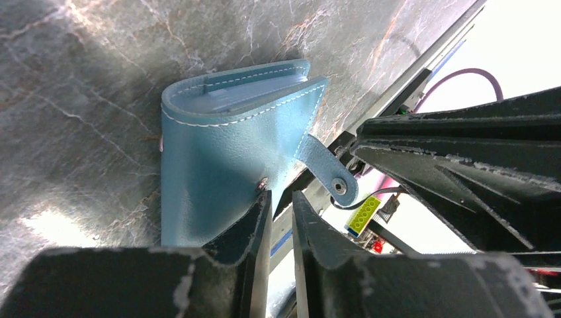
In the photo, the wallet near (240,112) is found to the left of the gripper.
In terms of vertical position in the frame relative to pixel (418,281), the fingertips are further up.
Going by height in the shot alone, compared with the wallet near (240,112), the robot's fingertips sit lower.
